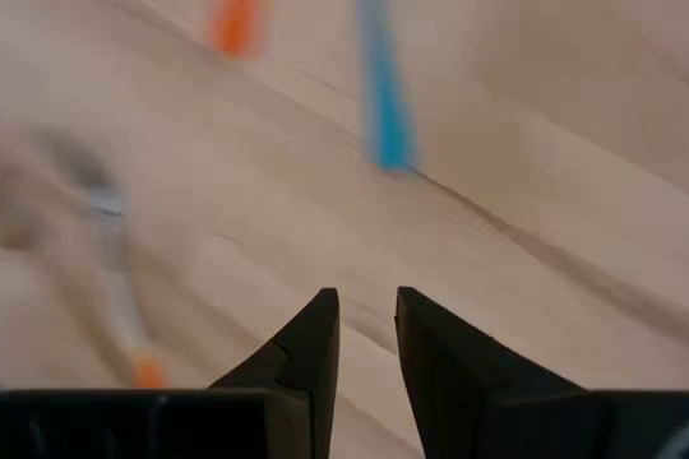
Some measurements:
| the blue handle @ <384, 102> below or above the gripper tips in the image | Above |
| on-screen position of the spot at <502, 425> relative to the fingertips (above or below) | Below |
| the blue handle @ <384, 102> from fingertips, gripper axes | Right by 1.3 cm, up by 4.4 cm, forward by 10.3 cm |
